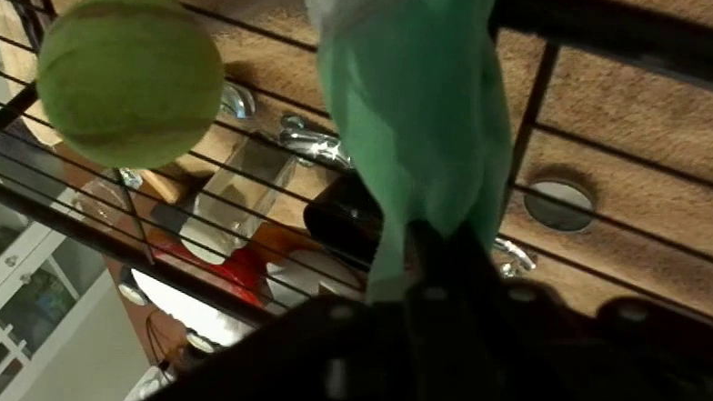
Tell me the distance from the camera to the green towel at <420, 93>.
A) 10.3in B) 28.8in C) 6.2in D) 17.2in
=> C
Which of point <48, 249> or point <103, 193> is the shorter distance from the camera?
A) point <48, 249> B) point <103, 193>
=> B
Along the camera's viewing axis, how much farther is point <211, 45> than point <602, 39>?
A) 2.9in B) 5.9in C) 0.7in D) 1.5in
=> A
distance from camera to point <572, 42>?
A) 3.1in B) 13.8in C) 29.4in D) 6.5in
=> D
